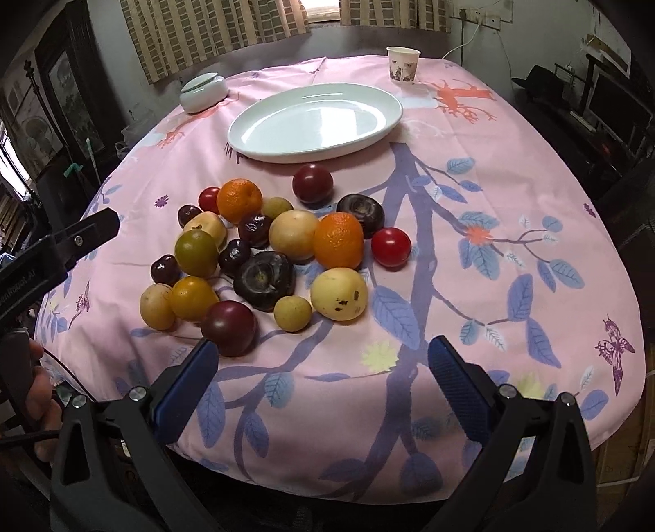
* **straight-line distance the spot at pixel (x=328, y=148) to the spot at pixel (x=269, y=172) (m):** 0.09
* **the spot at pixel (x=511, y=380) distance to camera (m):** 0.13
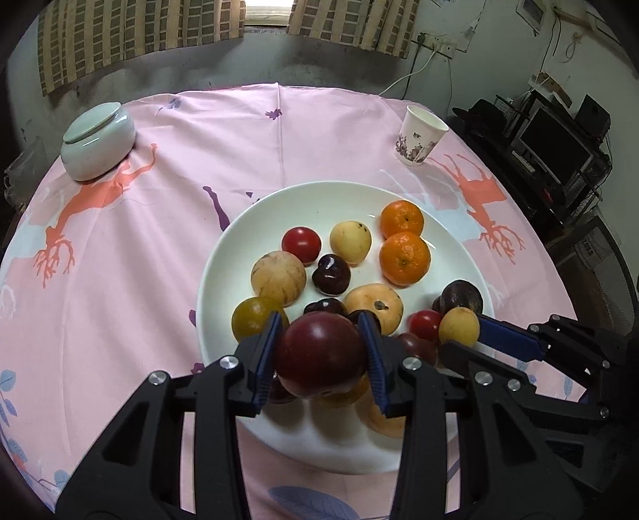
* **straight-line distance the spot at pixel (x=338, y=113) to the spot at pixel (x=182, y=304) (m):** 0.41
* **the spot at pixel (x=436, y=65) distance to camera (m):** 0.80
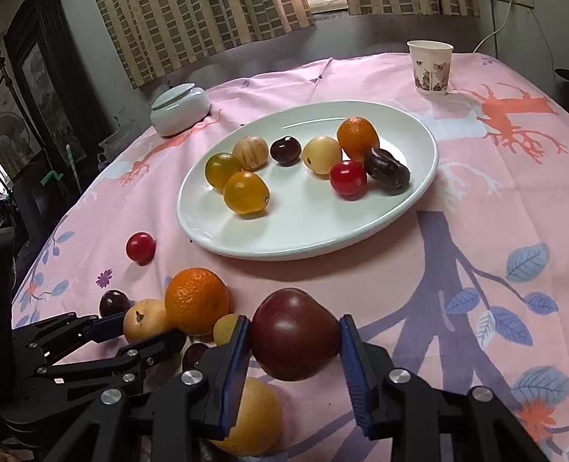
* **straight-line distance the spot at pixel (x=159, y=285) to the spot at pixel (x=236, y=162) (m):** 0.15
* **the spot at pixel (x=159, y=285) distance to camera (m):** 0.24
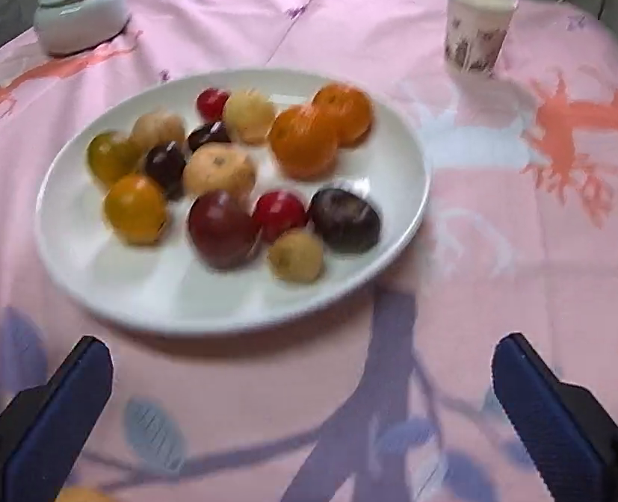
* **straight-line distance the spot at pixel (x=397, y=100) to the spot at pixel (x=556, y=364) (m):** 0.26
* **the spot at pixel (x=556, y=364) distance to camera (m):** 0.21
